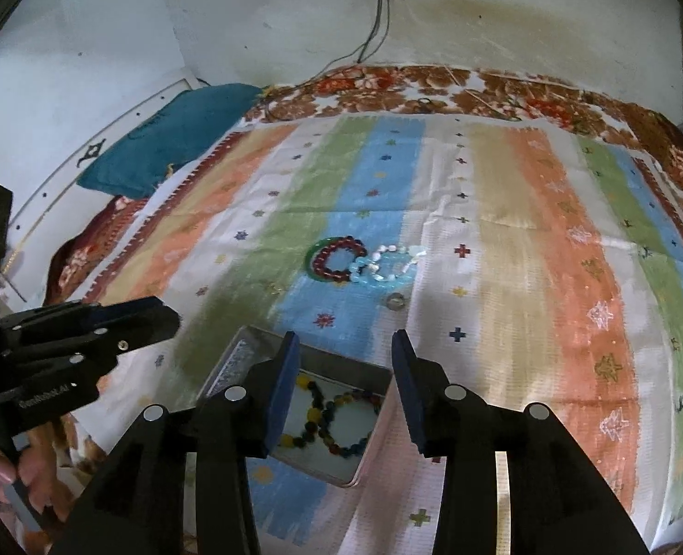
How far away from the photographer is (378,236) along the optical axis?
0.374 m

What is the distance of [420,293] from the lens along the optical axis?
303 millimetres

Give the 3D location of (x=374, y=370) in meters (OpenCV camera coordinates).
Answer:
(0.024, 0.068, 0.202)

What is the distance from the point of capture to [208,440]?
59 millimetres

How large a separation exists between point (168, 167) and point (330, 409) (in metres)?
0.769

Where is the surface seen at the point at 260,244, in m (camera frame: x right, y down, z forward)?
(-0.121, -0.048, 0.412)

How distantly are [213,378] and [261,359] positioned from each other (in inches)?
2.40

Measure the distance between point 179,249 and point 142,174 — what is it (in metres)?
0.416

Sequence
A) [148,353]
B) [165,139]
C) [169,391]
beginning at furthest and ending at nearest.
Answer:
[165,139] > [148,353] > [169,391]

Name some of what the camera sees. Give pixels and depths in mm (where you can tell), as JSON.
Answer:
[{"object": "teal pillow", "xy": [166, 141], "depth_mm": 663}, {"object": "pale blue bead bracelet", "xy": [388, 268]}, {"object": "dark red bead bracelet", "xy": [335, 259]}, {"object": "multicoloured bead bracelet", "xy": [358, 421]}, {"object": "yellow-and-black bead bracelet", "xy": [304, 421]}, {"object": "small ring", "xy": [396, 301]}]

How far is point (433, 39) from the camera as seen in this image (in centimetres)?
63.6

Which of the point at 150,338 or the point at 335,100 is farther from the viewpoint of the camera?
the point at 335,100

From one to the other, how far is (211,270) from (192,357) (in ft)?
0.468

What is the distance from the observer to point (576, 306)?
0.244 meters

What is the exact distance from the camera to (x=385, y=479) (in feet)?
0.609

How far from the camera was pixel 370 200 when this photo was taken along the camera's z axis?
1.405 ft

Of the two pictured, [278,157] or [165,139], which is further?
[165,139]

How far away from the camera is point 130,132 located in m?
0.720
